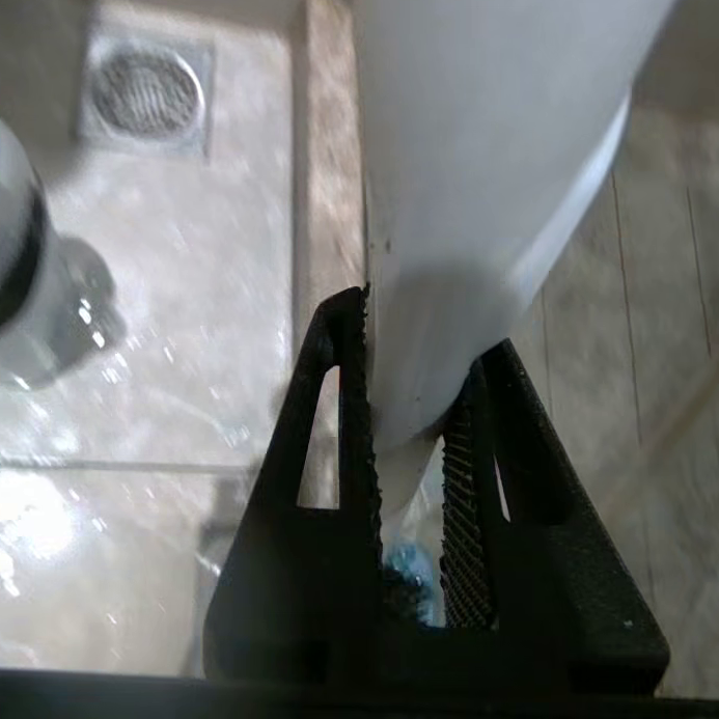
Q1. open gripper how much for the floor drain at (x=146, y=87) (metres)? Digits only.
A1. 0.081

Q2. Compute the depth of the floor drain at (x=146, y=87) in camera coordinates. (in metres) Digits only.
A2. 0.509

